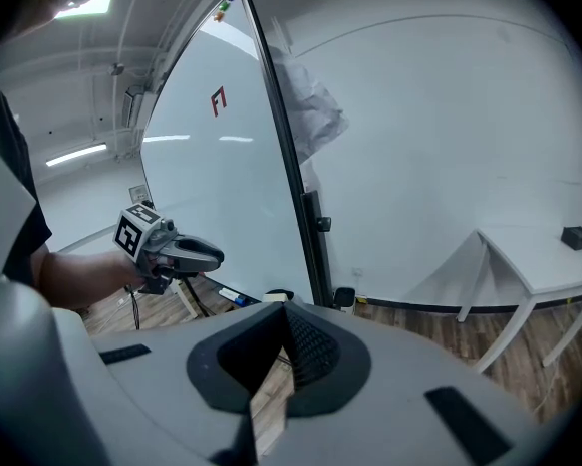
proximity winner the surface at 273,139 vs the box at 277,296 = the surface at 273,139
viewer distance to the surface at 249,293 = 48.2 cm
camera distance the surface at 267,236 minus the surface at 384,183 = -56.1 cm
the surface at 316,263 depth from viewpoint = 27.0 cm
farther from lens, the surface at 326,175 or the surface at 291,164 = the surface at 326,175
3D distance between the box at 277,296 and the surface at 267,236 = 13.7 cm
